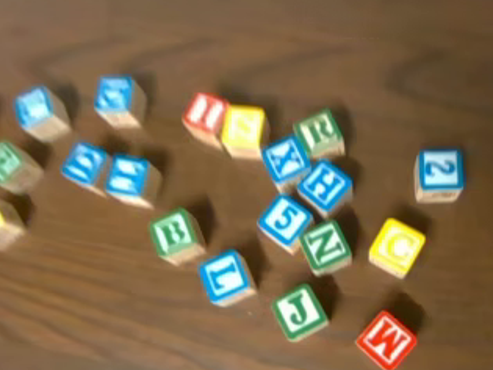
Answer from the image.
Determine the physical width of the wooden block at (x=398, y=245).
3.1 centimetres.

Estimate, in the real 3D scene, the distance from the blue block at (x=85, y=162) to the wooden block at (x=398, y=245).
25.4 centimetres.

